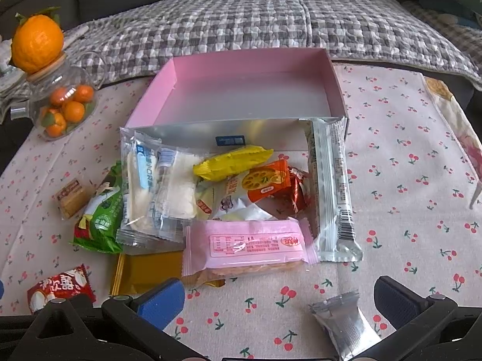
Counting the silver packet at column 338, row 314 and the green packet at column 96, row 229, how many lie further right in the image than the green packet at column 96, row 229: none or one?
one
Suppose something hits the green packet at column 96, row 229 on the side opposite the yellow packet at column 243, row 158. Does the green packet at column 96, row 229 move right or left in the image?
right
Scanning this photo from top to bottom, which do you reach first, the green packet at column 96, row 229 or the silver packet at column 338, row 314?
the green packet
